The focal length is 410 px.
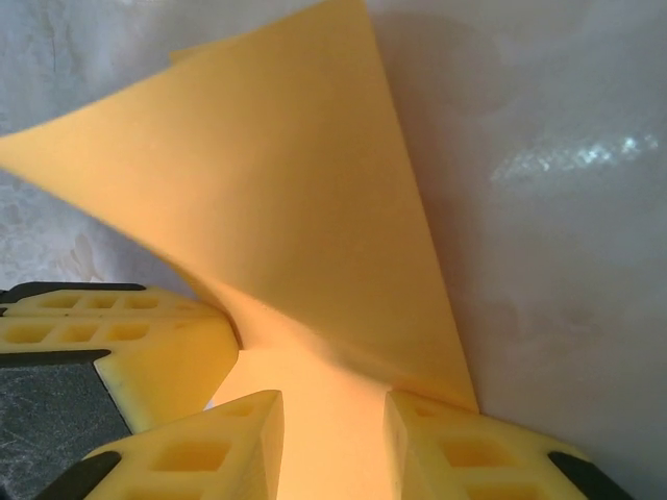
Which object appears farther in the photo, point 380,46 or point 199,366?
point 199,366

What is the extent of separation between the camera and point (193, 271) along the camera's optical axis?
0.384ft

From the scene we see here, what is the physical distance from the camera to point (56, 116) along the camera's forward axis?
0.579 ft

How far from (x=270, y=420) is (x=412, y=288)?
0.123ft

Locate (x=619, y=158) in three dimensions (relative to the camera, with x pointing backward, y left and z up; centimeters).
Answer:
(-5.1, -3.6, 1.2)

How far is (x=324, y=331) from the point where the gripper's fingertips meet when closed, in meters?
0.018

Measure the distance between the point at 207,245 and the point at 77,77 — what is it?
0.100 meters

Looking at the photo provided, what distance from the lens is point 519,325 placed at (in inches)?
2.56

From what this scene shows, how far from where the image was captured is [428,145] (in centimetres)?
6.7

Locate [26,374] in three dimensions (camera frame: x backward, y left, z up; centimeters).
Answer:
(-8.5, 6.5, -2.5)

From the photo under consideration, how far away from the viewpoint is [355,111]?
7.3 cm

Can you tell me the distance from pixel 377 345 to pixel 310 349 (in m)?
0.022

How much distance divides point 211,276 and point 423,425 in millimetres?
68

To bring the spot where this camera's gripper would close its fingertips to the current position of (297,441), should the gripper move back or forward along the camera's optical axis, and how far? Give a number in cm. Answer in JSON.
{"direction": "forward", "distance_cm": 2.6}

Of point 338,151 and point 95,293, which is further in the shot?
point 95,293

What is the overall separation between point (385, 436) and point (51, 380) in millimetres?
74

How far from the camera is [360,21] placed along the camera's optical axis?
0.223 feet

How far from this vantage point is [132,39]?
0.118 m

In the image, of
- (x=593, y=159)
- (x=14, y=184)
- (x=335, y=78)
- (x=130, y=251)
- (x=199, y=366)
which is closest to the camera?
(x=593, y=159)

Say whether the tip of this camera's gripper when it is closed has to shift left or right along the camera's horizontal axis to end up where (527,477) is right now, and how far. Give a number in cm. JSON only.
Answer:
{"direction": "right", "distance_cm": 2.7}

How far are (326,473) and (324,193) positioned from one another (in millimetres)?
81

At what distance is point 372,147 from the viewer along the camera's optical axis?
0.073 m

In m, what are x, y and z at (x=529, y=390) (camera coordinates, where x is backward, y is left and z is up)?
(-0.067, -0.032, -0.022)

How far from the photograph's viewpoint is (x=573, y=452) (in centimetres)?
6.3

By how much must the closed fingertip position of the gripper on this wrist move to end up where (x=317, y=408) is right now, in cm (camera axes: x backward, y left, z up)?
(-1.5, 0.5, -0.6)

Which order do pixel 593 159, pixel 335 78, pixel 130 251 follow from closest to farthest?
1. pixel 593 159
2. pixel 335 78
3. pixel 130 251
